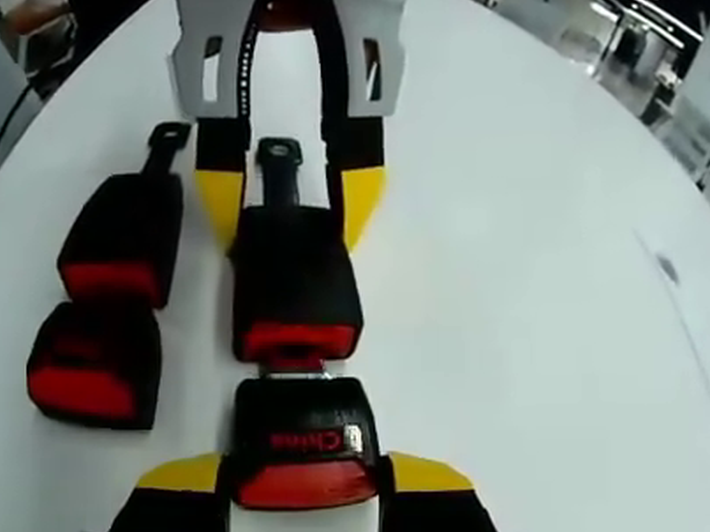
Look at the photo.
depth from camera for the point at <501, 50>
Roughly is fine. Don't use digits. twenty-five inches
I want to know how far the point at <78, 199> is from the camera. Roughly is fine. Don't use digits. seven inches
Depth to the point at <578, 332>, please. Roughly is fine. Don't use digits. eight inches
Straight-line distance, the point at <578, 332> to the point at <161, 342>? Roughly is fine. Don't use digits. ten inches
Please tell me the depth of the point at <161, 342> as seen from the camera. Roughly is fine. Don't use digits. five inches
What's the camera depth reading for the point at <189, 259>? Roughly is fine. Don't use digits. seven inches
